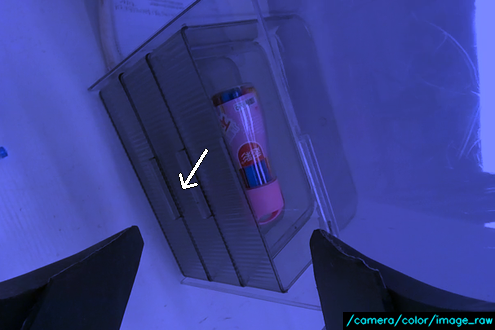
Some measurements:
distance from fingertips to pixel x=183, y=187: 19 cm
